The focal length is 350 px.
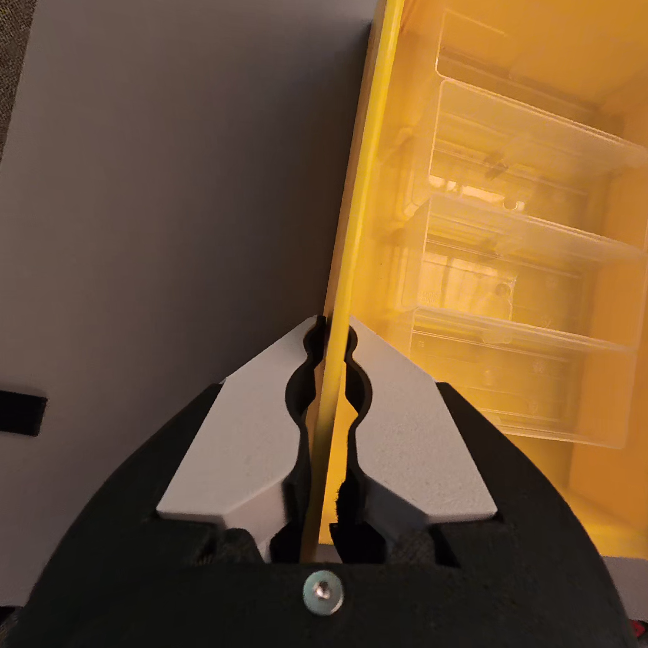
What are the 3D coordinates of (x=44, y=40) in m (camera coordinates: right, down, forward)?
(-0.134, -0.135, 0.185)

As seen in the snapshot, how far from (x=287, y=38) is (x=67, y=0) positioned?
10.7 cm

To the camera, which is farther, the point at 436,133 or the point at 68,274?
the point at 436,133

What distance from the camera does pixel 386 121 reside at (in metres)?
0.212

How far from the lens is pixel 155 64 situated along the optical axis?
0.193m

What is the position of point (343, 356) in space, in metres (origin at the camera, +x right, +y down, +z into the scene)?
(0.006, 0.011, 0.110)

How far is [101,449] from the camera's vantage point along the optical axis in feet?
0.571

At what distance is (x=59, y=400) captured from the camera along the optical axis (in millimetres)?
172

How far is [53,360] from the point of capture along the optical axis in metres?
0.173

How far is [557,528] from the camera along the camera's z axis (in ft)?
0.189

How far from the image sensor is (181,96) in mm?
195

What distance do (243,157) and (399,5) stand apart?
0.348ft

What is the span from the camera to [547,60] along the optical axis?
21.7cm

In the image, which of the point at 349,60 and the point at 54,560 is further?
the point at 349,60

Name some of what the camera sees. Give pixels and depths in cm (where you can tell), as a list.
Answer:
- clear plastic drawers (526, 247)
- pale grey tabletop (165, 180): 19.0 cm
- open yellow plastic cabinet (549, 22): 20.0 cm

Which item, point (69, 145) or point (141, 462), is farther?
point (69, 145)

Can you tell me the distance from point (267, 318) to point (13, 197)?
0.131 meters

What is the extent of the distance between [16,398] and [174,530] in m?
0.160
